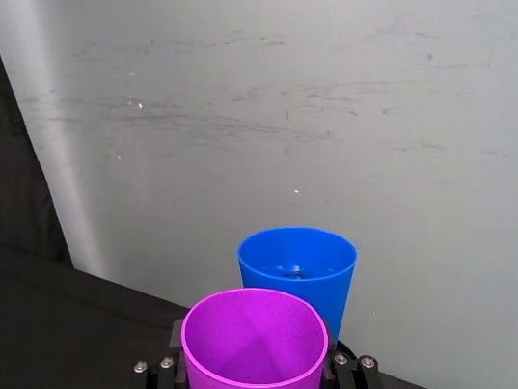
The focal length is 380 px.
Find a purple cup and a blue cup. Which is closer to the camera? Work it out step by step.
Purple cup: at (253, 356), depth: about 15.9 cm
Blue cup: at (301, 265), depth: about 23.0 cm
Compare the depths: 15.9 < 23.0
Closer: purple cup
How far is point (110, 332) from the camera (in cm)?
41.5
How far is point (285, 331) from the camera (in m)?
0.154
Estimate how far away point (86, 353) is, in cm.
38.8
